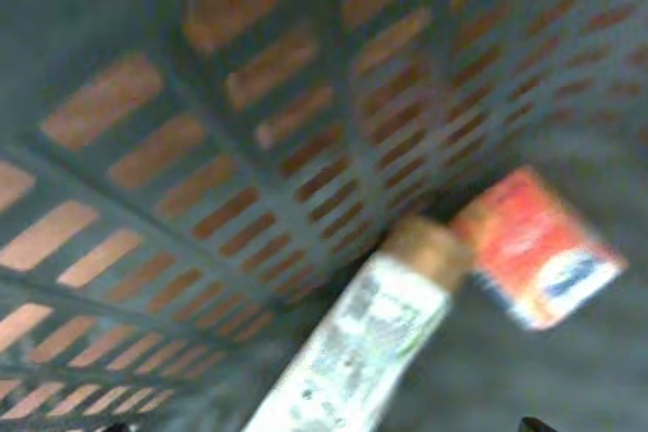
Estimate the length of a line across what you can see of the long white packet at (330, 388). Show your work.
Physical size: about 5.5 cm
Opposite edges: (293, 360), (377, 423)
Size in pixels = sqrt((377 - 293)^2 + (423 - 360)^2) = 105 px
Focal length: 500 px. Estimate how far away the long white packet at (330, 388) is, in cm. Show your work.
Distance = focal length * physical size / size in pixels = 500 * 5.5 / 105 = 26.2 cm
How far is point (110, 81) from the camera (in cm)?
10.1
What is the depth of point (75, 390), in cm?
20.3
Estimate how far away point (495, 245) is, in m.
0.264
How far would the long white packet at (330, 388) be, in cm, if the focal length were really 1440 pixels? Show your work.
Distance = focal length * physical size / size in pixels = 1440 * 5.5 / 105 = 75.4 cm
